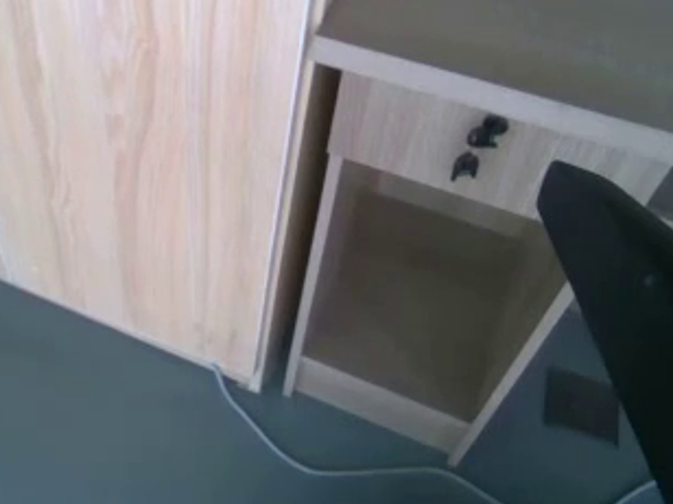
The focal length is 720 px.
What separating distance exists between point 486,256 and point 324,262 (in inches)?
15.93

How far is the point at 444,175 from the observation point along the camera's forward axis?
0.727m

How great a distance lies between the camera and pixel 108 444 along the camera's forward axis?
1.047 metres

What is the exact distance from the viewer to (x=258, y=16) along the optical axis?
2.104 ft

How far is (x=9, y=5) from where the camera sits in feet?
2.276

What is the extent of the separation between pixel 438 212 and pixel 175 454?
0.594 meters

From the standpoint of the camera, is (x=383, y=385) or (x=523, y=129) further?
(x=383, y=385)

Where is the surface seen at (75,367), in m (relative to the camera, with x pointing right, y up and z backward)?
(-0.419, -0.189, -1.104)

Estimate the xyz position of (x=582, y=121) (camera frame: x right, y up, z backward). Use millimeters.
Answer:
(199, 109, -640)

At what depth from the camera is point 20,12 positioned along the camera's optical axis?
0.698m

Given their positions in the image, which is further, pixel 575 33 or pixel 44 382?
pixel 44 382

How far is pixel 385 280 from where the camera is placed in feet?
3.881

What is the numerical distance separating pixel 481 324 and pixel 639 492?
32.3 centimetres

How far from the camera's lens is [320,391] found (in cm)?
113.1

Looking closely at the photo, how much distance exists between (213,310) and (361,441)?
0.329 m

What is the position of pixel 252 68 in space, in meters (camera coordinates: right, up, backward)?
(-0.082, 0.176, -0.682)

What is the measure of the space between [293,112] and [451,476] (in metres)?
0.664

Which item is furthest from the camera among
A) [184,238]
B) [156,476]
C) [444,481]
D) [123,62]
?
[444,481]

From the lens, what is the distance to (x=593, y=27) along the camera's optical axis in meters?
0.713

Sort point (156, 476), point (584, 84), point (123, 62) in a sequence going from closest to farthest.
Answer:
point (584, 84) → point (123, 62) → point (156, 476)

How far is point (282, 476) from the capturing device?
1.076 metres

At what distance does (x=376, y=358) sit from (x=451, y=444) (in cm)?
16.5

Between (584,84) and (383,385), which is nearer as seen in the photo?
(584,84)
